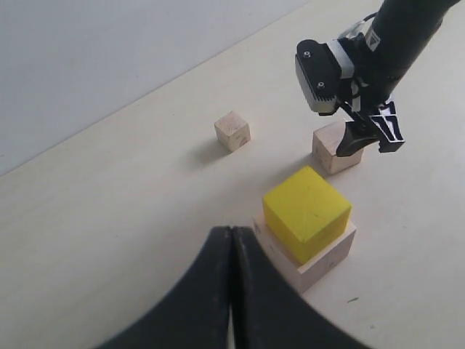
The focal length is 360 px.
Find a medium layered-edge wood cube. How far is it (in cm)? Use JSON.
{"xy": [328, 147], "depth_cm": 48.1}
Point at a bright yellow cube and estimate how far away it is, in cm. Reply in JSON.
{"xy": [305, 209], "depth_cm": 33.2}
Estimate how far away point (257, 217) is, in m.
0.40
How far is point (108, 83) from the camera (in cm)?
61.0
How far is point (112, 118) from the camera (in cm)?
64.7
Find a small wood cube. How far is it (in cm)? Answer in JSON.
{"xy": [232, 130], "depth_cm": 53.4}
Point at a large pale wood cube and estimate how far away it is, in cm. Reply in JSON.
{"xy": [328, 256], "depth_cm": 38.3}
